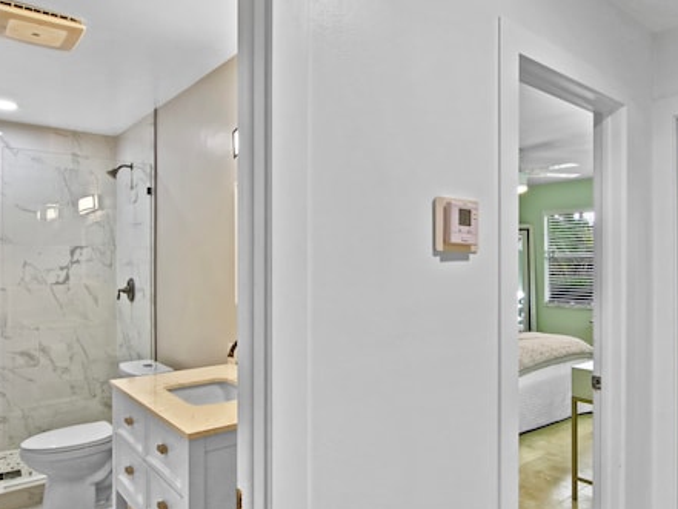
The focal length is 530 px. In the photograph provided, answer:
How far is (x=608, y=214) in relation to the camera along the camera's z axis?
2.13 metres

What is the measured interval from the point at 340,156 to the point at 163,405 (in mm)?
1305

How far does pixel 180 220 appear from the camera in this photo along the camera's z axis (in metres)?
3.30

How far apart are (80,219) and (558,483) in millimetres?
3663

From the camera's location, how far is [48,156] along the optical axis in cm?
379

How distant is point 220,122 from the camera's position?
2.93 meters

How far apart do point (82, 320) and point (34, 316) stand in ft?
0.93

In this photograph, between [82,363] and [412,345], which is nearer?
[412,345]

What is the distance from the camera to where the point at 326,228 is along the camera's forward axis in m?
1.16

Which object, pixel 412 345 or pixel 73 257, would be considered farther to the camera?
pixel 73 257

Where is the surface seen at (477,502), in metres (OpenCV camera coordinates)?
(0.39, 0.70, 1.48)

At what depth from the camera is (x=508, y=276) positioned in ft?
5.15

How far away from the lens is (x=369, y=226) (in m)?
1.24

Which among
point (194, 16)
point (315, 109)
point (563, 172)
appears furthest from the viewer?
point (563, 172)

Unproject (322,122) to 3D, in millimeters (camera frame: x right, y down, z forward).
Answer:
(-35, -288, 1160)

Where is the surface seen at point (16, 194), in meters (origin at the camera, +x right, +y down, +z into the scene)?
(-2.14, -0.40, 3.69)

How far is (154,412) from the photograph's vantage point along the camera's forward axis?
6.32 ft

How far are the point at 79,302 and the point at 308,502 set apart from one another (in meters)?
3.22

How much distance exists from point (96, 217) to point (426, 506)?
10.8 ft

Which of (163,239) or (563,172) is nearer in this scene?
(163,239)

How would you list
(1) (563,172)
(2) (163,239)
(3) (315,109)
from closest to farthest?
(3) (315,109), (2) (163,239), (1) (563,172)

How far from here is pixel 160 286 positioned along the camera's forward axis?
137 inches

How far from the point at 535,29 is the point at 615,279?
1057mm
